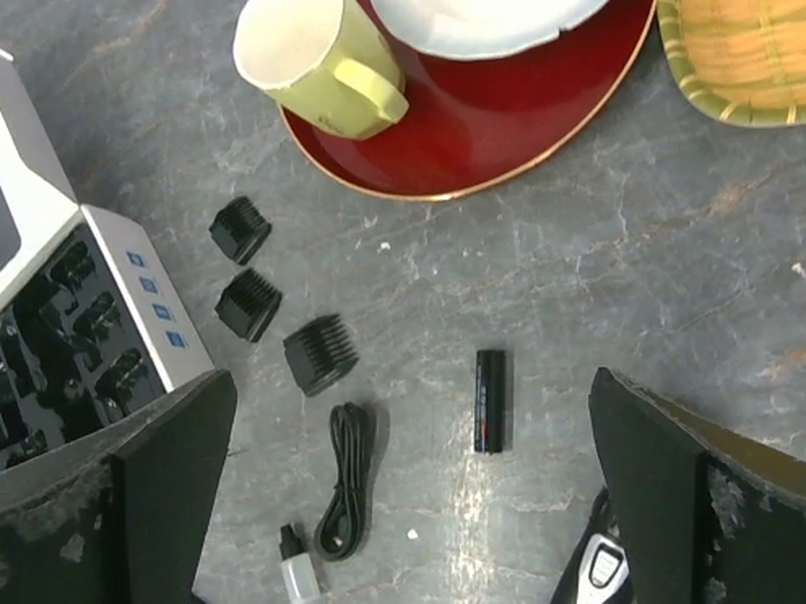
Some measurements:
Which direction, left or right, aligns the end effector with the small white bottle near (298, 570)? Left
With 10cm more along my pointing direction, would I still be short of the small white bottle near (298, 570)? No
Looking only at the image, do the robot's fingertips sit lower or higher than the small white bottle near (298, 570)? Higher
